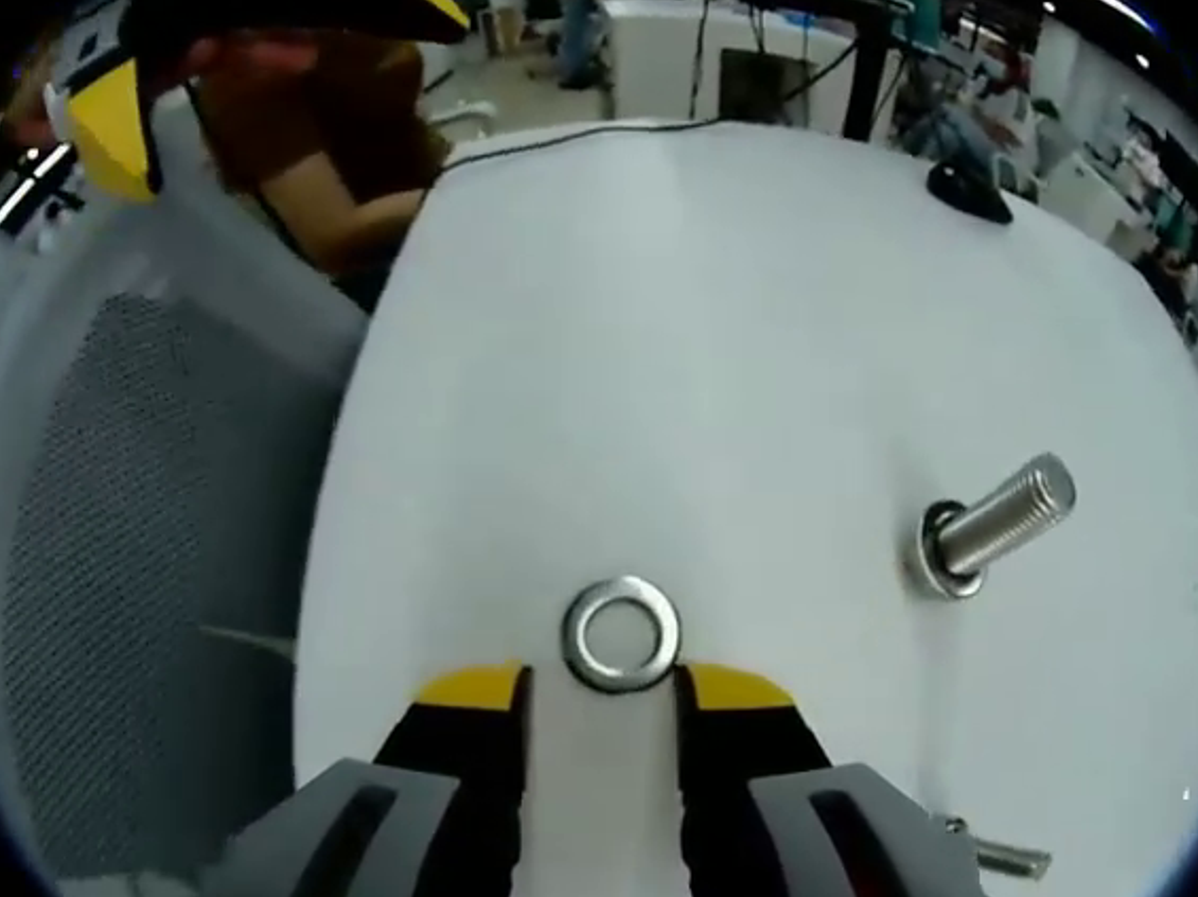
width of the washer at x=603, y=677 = 3.5 cm.
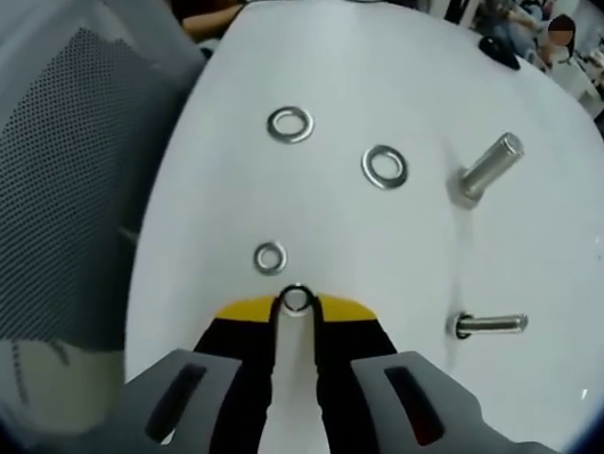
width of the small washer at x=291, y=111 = 3.6 cm.
